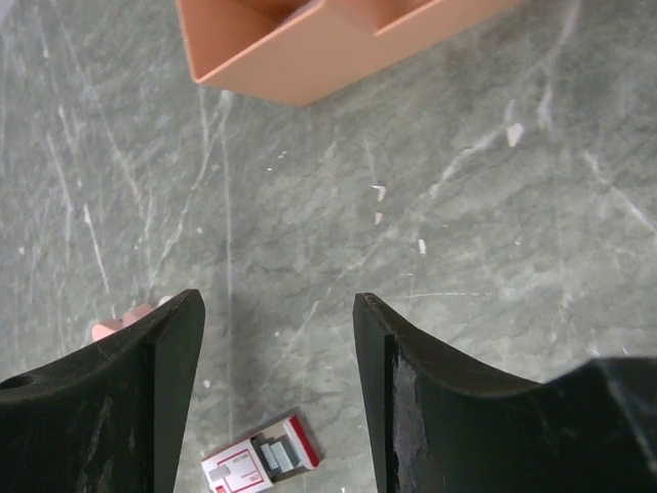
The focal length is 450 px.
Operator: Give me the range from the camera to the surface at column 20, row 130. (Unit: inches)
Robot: 20.6 inches
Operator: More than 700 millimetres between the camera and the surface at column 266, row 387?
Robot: no
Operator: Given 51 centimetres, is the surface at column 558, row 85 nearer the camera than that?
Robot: yes
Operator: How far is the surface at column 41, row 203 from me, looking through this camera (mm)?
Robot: 510 millimetres
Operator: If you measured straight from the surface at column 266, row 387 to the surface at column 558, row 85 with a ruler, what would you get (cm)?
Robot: 26.9 centimetres
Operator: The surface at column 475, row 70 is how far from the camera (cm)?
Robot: 23.5 centimetres
